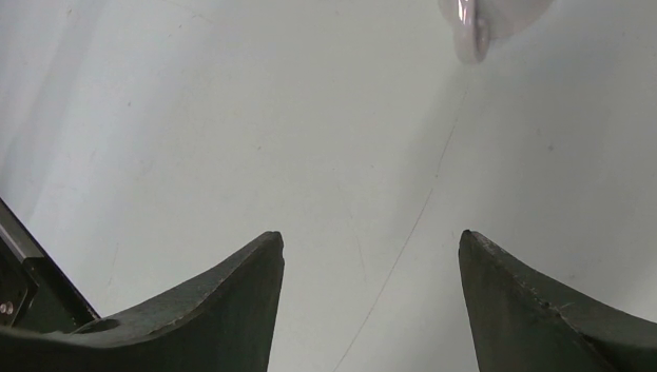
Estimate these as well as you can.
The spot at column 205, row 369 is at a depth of 8.2 centimetres.
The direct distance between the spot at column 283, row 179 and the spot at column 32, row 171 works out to 35.9 centimetres.
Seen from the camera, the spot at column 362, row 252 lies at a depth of 33.9 centimetres.
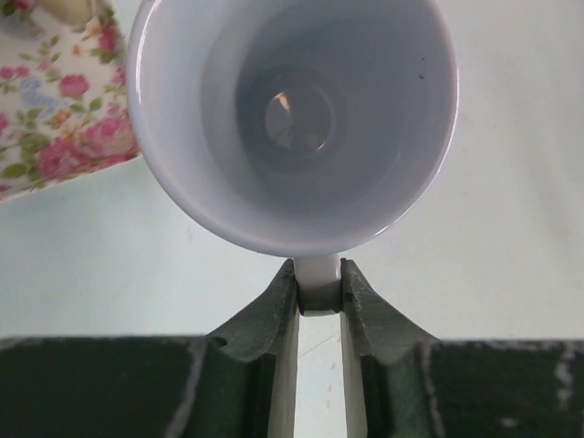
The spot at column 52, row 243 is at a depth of 23.9 centimetres.
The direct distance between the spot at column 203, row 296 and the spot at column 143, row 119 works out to 18.1 centimetres.
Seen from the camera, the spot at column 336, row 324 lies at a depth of 28.1 centimetres.
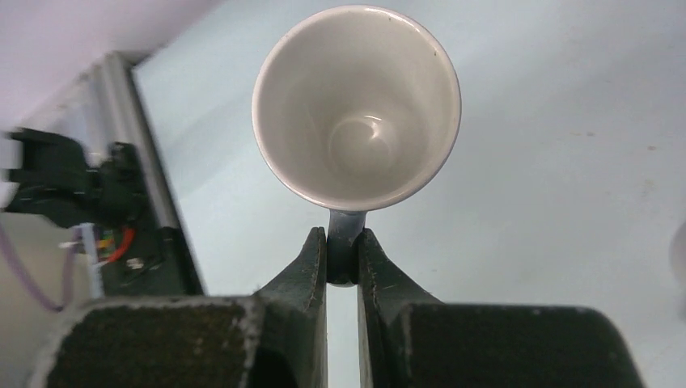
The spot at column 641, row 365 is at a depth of 26.2 centimetres.
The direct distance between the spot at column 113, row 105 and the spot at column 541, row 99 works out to 60.7 centimetres.
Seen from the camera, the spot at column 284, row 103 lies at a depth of 12.8 centimetres.
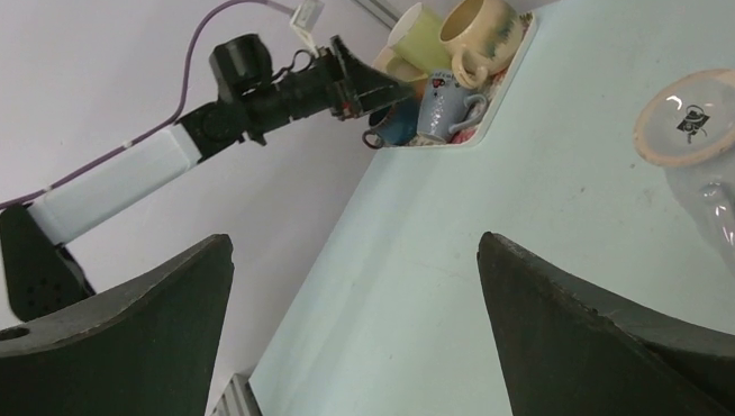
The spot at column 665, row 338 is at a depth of 7.0 centimetres.
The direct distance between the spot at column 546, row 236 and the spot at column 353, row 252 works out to 36.5 centimetres.
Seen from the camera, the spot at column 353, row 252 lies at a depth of 76.2 centimetres.
